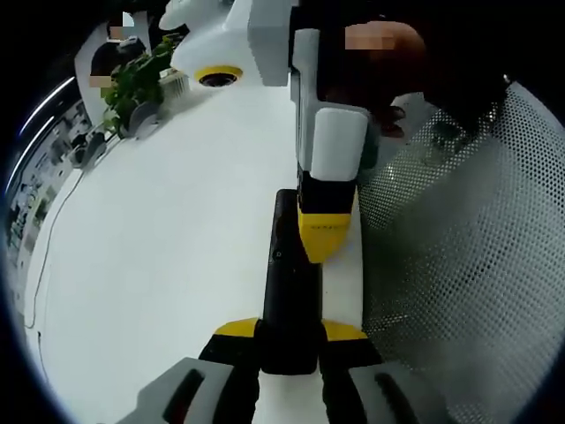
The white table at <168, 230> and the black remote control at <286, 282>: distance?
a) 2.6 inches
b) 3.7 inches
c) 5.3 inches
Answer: c
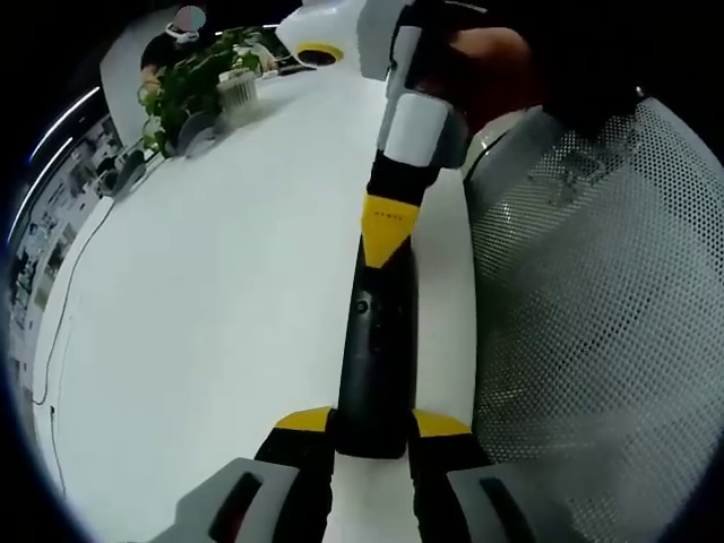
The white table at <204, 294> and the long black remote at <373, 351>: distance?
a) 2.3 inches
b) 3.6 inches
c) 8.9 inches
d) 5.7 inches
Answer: d
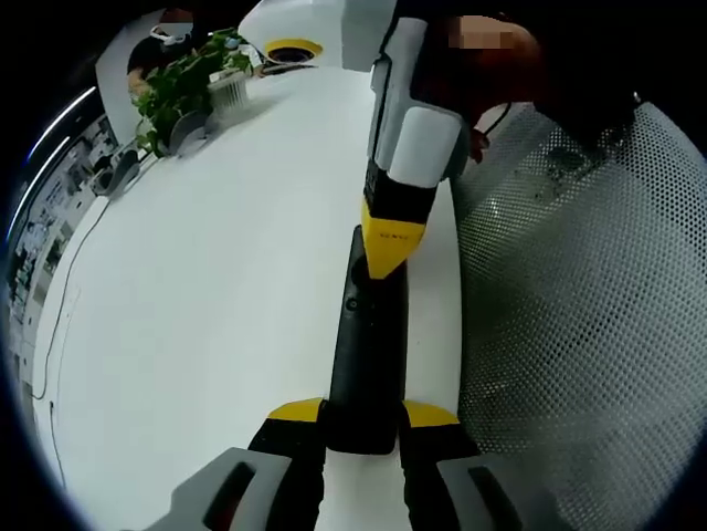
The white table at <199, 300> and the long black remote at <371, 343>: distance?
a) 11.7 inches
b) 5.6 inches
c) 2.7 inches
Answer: b
